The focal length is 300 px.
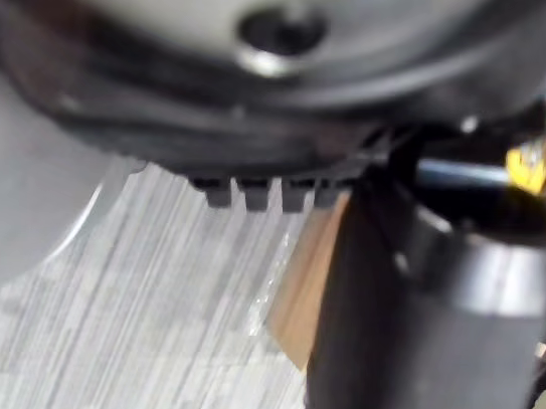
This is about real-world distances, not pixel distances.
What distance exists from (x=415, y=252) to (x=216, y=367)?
43.61 inches

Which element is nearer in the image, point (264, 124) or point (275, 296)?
point (264, 124)

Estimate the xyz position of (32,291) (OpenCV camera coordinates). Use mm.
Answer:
(-505, 185, 633)

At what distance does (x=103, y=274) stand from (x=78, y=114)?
0.758 m

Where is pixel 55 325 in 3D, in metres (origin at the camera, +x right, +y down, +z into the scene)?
(-0.492, 0.274, 0.677)

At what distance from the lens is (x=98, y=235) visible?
0.665 meters

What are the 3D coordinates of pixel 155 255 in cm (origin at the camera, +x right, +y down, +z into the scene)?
(-29.2, 12.9, 74.8)

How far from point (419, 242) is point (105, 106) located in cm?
5.5

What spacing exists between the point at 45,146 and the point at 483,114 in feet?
0.413

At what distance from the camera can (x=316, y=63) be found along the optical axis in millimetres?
43

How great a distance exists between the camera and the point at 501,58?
0.041m

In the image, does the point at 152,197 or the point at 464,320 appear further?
the point at 152,197

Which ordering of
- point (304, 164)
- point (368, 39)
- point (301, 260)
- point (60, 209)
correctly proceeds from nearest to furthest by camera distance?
1. point (368, 39)
2. point (304, 164)
3. point (60, 209)
4. point (301, 260)

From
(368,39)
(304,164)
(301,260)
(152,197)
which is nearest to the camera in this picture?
(368,39)

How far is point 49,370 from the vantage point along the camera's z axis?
27.57 inches

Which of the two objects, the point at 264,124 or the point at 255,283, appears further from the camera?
the point at 255,283

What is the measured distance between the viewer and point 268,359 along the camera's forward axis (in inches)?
44.45

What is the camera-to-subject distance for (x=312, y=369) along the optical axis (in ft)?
0.252

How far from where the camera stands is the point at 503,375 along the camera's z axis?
4.4cm

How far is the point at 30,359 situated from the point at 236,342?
1.809ft

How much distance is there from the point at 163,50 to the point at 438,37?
3.6 centimetres

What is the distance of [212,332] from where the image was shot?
928 mm

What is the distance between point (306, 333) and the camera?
891 millimetres
